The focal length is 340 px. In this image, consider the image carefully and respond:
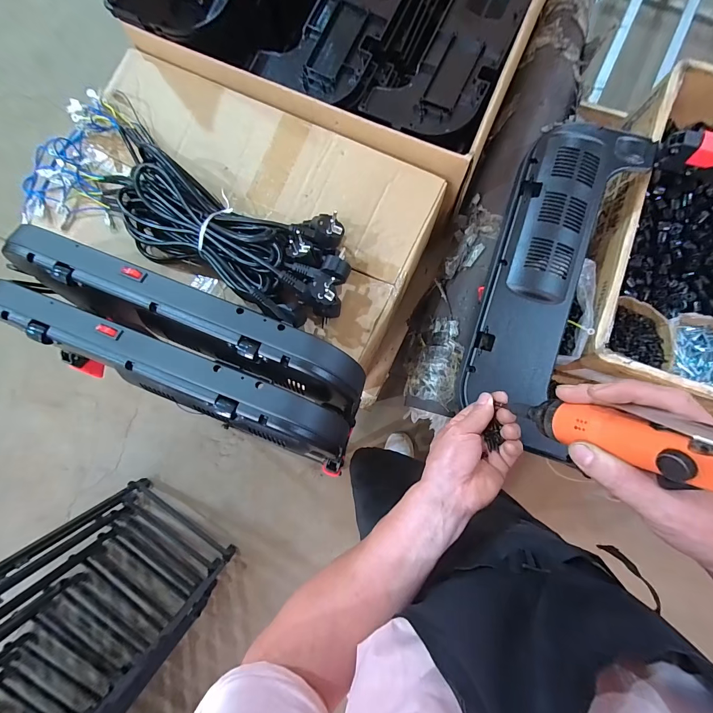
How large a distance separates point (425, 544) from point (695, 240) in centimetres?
76.3

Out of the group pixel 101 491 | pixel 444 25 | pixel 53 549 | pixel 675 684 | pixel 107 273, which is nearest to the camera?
pixel 675 684

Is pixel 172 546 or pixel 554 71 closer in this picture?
pixel 554 71

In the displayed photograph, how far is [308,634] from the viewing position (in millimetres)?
316

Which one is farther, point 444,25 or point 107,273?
point 444,25

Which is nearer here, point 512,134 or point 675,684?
point 675,684

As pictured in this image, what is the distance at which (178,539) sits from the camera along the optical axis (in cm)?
136.9

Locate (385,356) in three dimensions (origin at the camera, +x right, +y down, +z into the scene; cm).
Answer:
(6.2, 0.1, 70.8)

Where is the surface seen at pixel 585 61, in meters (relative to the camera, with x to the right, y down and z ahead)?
(0.401, -0.517, 0.587)

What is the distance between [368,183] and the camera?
19.16 inches

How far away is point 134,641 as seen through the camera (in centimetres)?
133.6

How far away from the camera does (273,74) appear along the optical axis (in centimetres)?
51.6

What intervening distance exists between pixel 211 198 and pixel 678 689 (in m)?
0.659

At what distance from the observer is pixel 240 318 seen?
365 millimetres

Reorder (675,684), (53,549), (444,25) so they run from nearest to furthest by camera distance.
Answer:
(675,684) → (444,25) → (53,549)

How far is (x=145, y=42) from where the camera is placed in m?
0.497

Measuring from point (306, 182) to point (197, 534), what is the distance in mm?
1413

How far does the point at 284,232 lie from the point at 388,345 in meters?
0.352

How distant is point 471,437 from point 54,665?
1952mm

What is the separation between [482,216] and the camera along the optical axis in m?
0.537

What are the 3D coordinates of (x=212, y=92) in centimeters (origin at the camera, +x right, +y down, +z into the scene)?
(-21.8, -39.9, 50.7)

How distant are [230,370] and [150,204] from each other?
26.4 centimetres

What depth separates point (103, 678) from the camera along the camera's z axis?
131.9 centimetres
